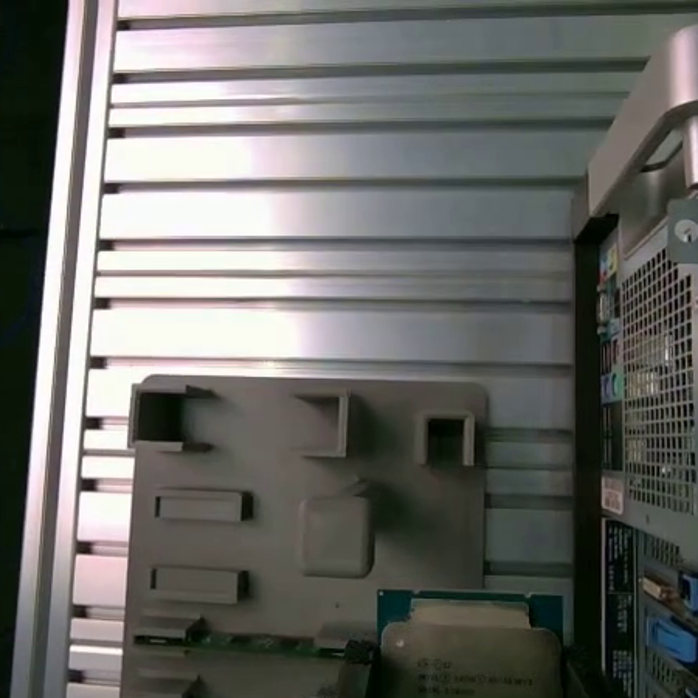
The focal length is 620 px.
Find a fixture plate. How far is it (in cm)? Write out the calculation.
Pixel: (269, 467)
Edges: (130, 543), (485, 553)
Apparent size = √((485 - 130)² + (553 - 543)²) = 355 px
Physical size ≈ 21.1 cm
Depth = focal length × physical size / apparent size = 620 × 21.1 / 355 = 36.9 cm
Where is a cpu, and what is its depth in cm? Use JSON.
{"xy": [469, 686], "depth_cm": 14.1}
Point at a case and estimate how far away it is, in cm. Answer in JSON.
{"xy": [684, 390], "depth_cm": 23.2}
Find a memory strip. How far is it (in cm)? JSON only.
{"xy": [259, 639], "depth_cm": 35.8}
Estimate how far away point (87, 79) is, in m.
0.405
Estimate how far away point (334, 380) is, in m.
0.373
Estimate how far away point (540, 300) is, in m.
0.372
